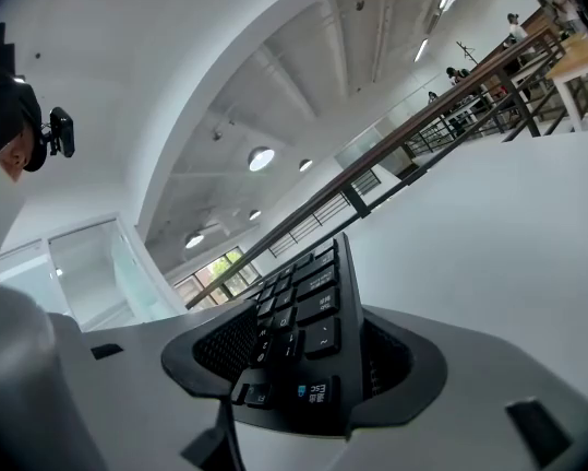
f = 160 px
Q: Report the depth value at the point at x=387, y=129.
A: 3984 millimeters.
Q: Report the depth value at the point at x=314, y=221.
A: 5483 millimeters.
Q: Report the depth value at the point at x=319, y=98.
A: 3483 millimeters.
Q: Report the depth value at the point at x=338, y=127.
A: 4242 millimeters.
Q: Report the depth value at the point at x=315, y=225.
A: 5472 millimeters.
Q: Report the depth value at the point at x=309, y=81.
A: 2786 millimeters.
